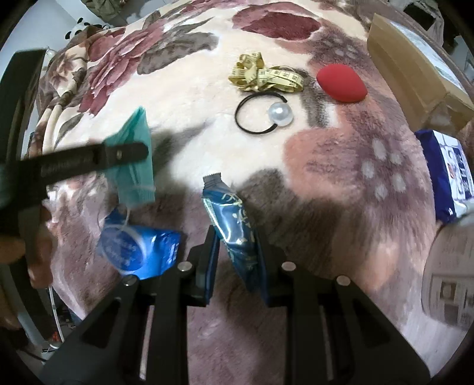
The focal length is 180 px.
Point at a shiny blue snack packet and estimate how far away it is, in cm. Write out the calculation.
Location: (224, 207)
Endpoints: (219, 237), (250, 223)
Size in pixels = sqrt((250 - 219)**2 + (237 - 223)**2) = 34 px
Actual size ~ 1.9 cm
Distance from the camera = focal length * actual size / size in pixels = 180 * 1.9 / 34 = 10.1 cm
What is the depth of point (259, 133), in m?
0.17
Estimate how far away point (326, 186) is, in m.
0.13
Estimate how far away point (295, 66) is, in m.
0.17
